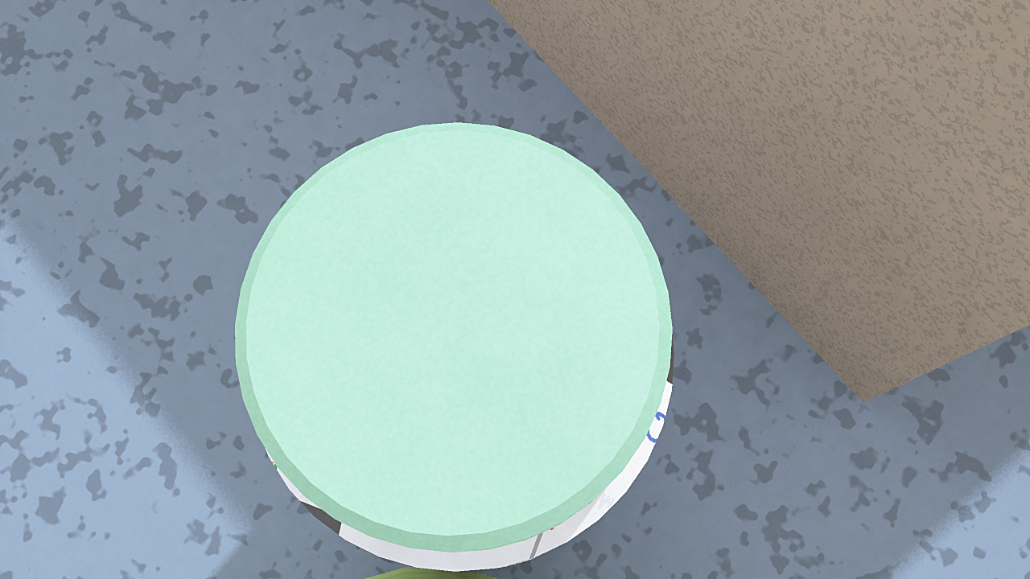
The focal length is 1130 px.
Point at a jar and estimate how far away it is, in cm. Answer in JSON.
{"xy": [455, 346], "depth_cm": 15.2}
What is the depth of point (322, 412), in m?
0.150
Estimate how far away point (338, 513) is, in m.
0.148
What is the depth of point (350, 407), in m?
0.151
